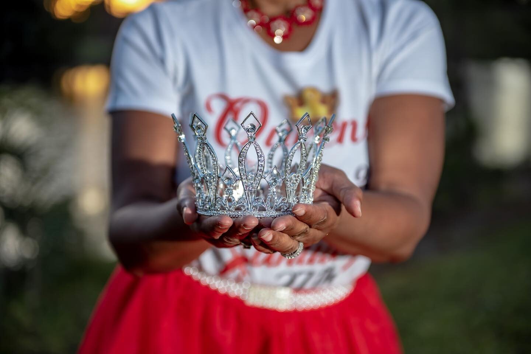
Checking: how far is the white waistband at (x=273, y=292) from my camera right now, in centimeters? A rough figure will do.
111 centimeters
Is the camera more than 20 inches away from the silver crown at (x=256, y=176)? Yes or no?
yes
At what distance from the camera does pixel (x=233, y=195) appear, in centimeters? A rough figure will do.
99 centimeters
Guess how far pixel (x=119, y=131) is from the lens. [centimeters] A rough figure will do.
109 centimeters
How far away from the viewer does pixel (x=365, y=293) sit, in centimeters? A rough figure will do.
120 centimeters
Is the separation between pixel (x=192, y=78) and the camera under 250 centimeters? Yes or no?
yes
